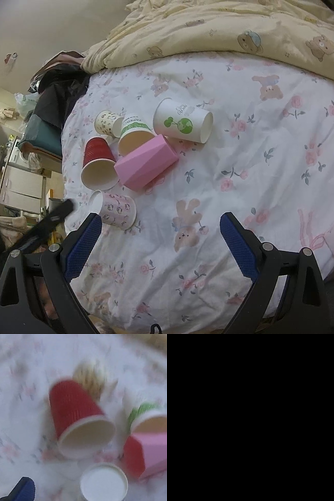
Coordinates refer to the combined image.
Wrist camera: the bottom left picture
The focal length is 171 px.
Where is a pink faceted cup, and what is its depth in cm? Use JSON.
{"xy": [156, 450], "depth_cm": 22.5}
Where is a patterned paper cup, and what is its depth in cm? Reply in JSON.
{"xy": [102, 495], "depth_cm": 17.7}
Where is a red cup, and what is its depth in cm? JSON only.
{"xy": [80, 419], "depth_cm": 21.1}
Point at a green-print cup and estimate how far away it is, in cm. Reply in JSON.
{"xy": [149, 418], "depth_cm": 24.5}
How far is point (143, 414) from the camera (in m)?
0.250
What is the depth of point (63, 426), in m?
0.219
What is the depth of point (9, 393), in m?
0.318
